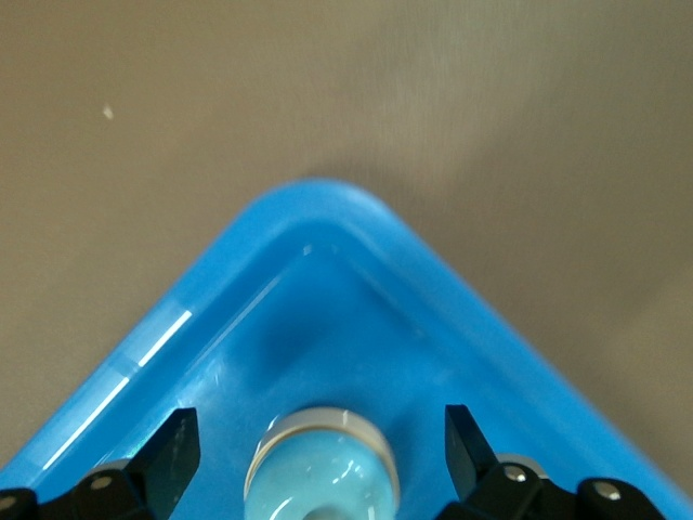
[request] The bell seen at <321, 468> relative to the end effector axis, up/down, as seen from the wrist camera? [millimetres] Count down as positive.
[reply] 16
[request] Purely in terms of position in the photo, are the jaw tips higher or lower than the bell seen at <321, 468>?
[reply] higher
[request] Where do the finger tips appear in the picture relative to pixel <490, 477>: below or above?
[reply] above
